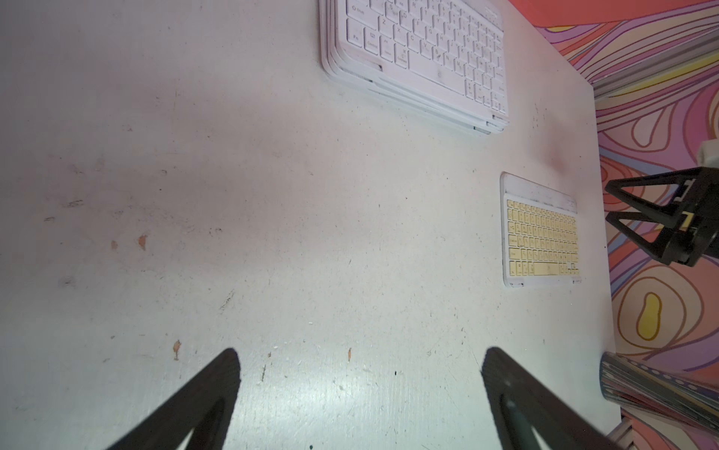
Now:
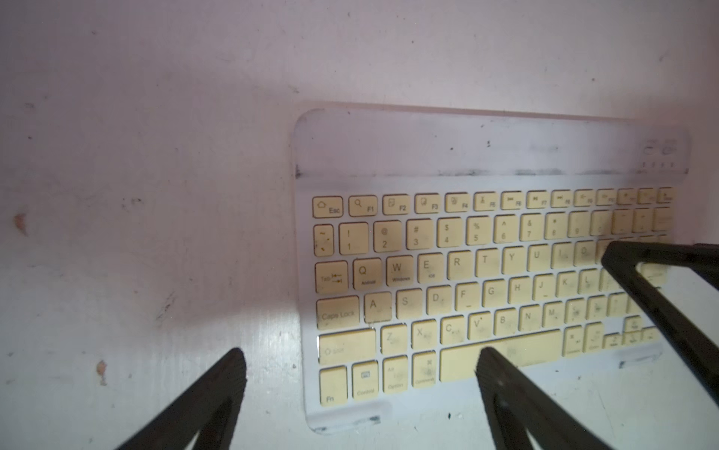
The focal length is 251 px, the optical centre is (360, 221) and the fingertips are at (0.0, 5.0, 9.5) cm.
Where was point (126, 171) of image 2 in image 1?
[214, 212]
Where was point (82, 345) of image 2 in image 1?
[166, 329]
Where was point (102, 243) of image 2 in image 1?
[192, 256]
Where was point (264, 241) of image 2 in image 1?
[291, 256]
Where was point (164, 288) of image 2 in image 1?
[228, 286]
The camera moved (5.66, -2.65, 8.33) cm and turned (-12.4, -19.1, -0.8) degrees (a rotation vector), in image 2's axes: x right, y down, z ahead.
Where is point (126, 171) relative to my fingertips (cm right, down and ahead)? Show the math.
Same point in image 1: (214, 212)
Lens distortion: small
With the camera's turn undone = (214, 212) rotated by (12.4, 19.1, 0.8) degrees = (309, 159)
Parallax in x = 309 − 126 = 183 px
Pixels from centre = 309 − 360 = -51 px
Depth = (focal length × move right − pixels from centre × move ahead) ÷ parallax = (251 × 5.66 − (-51) × 8.33) ÷ 183 = (1420.66 − (-424.83)) ÷ 183 = 1845.49 ÷ 183 = 10.1 cm
Right of the camera = (x − centre x) × depth ÷ focal length = (126 − 360) × 10.1 ÷ 251 = -9.4 cm
Down from the camera = (y − centre y) × depth ÷ focal length = (171 − 221) × 10.1 ÷ 251 = -2.0 cm
Offset = (right, down, depth) − fingertips = (-9.4, -2.0, 10.1) − (0.0, 5.0, 9.5) = (-9.4, -7.0, 0.6) cm
Is that point where the fingertips would close? no
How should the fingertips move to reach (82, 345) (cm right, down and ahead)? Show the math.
Same point in image 1: (166, 329)
Lens distortion: small
With the camera's turn undone = (166, 329) rotated by (12.4, 19.1, 0.8) degrees = (282, 256)
Parallax in x = 282 − 82 = 200 px
Pixels from centre = 282 − 360 = -78 px
Depth = (focal length × move right − pixels from centre × move ahead) ÷ parallax = (251 × 5.66 − (-78) × 8.33) ÷ 200 = (1420.66 − (-649.74)) ÷ 200 = 2070.4 ÷ 200 = 10.4 cm
Right of the camera ≈ -11.5 cm
Down from the camera ≈ 4.8 cm
Offset = (right, down, depth) − fingertips = (-11.5, 4.8, 10.4) − (0.0, 5.0, 9.5) = (-11.5, -0.2, 0.9) cm
Is that point where the fingertips would close? no
